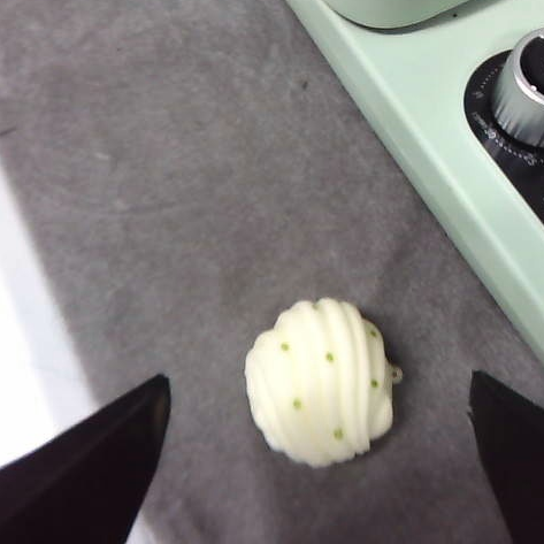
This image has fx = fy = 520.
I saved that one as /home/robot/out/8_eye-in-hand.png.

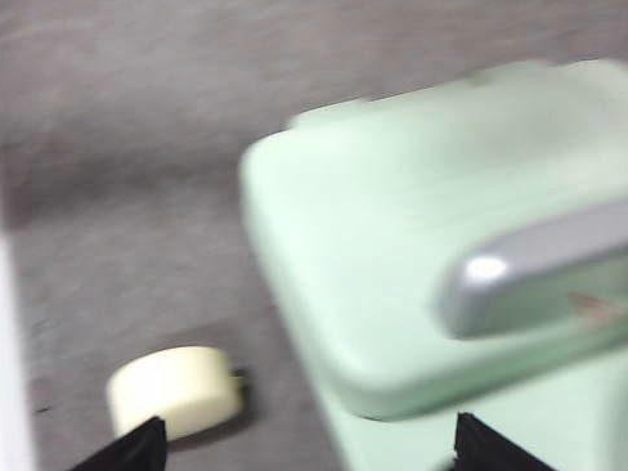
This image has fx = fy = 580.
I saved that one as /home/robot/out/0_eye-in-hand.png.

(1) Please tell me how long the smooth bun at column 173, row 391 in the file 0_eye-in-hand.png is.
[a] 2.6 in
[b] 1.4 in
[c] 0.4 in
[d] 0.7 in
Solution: a
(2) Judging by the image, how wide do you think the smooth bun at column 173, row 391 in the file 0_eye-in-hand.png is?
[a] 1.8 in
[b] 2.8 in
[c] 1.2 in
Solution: a
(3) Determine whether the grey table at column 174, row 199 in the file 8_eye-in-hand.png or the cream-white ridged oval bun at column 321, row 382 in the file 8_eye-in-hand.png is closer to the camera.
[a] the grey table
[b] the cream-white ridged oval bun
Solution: b
